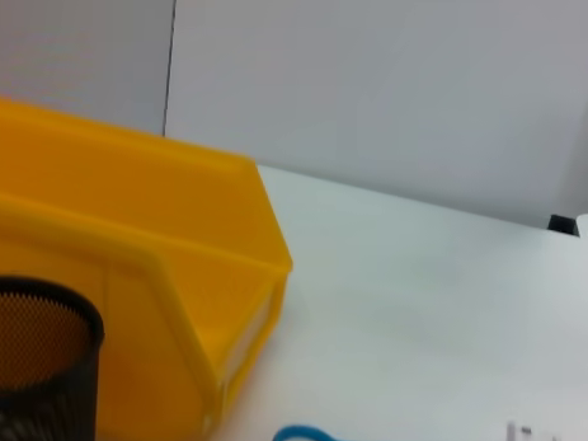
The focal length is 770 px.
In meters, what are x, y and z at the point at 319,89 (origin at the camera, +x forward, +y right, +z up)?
(0.774, 0.025, 0.129)

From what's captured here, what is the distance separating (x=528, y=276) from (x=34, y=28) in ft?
1.421

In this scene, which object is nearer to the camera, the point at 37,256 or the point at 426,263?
the point at 37,256

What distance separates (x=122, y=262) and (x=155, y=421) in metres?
0.089

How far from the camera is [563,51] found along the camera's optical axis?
28.50 inches

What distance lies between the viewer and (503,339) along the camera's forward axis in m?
0.553

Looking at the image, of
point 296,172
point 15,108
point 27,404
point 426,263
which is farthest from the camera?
point 296,172

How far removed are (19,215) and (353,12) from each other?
475 millimetres

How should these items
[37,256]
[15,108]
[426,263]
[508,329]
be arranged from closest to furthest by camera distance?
[37,256] < [15,108] < [508,329] < [426,263]

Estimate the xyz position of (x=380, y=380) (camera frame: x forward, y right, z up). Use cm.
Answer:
(48.1, 5.3, -9.9)

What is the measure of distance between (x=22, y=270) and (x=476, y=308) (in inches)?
14.07

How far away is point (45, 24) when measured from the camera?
1.768ft

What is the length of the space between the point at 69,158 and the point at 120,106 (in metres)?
0.230

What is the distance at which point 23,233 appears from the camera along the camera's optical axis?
0.345 meters

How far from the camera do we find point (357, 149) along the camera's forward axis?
79.2 cm

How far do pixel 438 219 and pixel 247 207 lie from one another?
0.336 m

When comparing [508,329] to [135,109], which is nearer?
[508,329]

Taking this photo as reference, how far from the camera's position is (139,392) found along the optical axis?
36.8 cm

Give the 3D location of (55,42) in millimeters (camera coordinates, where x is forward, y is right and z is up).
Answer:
(558, -172, 128)

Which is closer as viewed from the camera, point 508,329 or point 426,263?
point 508,329

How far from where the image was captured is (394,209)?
0.758m

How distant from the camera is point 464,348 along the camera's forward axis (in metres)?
0.533

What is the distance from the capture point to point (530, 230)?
75.8 cm
